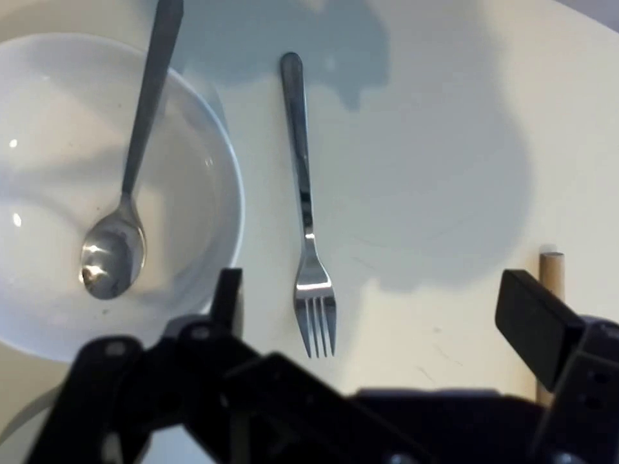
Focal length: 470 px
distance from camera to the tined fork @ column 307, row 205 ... 30.5cm
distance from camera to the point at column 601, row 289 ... 33.6cm
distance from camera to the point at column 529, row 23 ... 29.9cm
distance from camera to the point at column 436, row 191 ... 31.4cm
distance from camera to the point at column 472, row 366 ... 33.9cm
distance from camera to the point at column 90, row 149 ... 28.3cm
